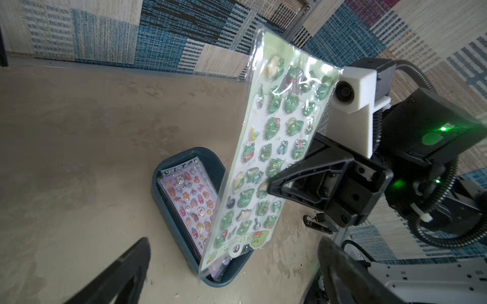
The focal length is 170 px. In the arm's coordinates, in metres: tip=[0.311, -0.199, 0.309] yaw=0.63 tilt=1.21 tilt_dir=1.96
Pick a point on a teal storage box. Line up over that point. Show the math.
Teal storage box: pixel (157, 191)
Where the gripper would land: (144, 276)
Gap right in the picture: about -0.022 m (as if seen from straight overhead; perspective puts the point's pixel right of the landing spot)
Gap up in the picture: about 0.116 m
Picture right, in the arm's axes = (cos(yaw), sin(yaw)) = (cos(0.63), sin(0.63)) = (0.808, 0.589)
Picture up, in the arm's axes = (-sin(yaw), cos(yaw)) = (-0.589, 0.808)
Move = gap right * picture right + gap up * picture up = -0.022 * (0.808, 0.589) + 0.116 * (-0.589, 0.808) = (-0.086, 0.081) m
Target = tip + move = (0.311, -0.199) + (-0.086, 0.081) = (0.225, -0.118) m
Distance to move = sqrt((-0.086)^2 + 0.081^2) = 0.118 m
Lined up before the move (within 0.02 m)? 0.118 >= 0.02, so no
